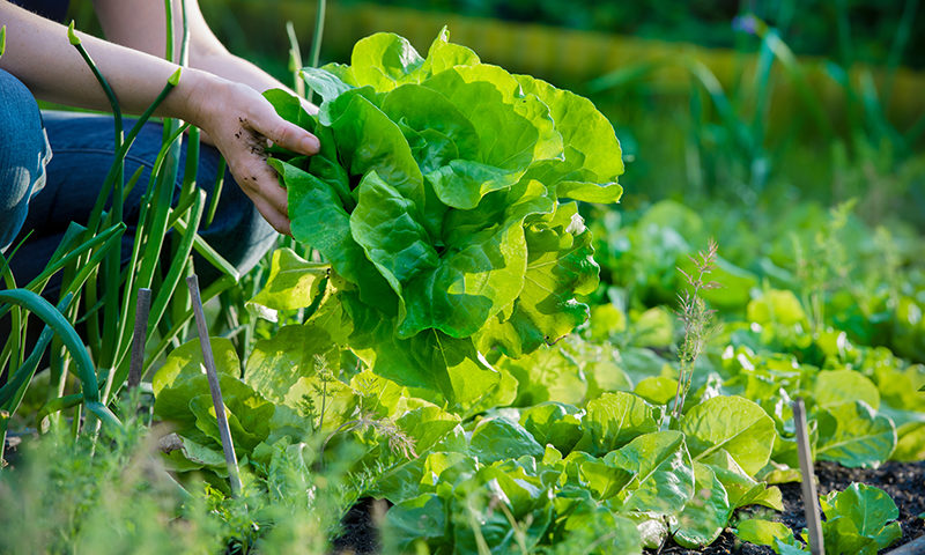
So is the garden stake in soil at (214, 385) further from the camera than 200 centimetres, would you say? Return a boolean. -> False
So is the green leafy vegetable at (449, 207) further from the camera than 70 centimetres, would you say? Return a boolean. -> True
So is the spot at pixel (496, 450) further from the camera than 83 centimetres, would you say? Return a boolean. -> True
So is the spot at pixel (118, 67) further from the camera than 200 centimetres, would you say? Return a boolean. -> False
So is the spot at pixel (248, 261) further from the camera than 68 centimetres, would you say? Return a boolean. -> True
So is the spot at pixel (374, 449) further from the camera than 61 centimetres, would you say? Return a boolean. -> True
